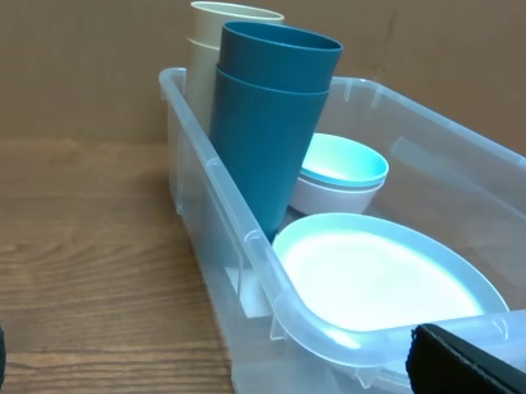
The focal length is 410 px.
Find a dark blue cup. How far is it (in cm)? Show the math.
Pixel: (280, 57)
Opposite edges: (221, 47), (335, 66)
Size in pixels = √((335 − 221)² + (66 − 47)²) = 116 px
True size ≈ 8.1 cm
Depth = focal length × true size / size in pixels = 410 × 8.1 / 116 = 28.6 cm
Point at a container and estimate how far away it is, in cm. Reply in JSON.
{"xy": [522, 221], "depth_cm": 33.8}
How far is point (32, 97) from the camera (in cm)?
55.5
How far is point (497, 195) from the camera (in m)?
0.359
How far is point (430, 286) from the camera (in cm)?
36.0
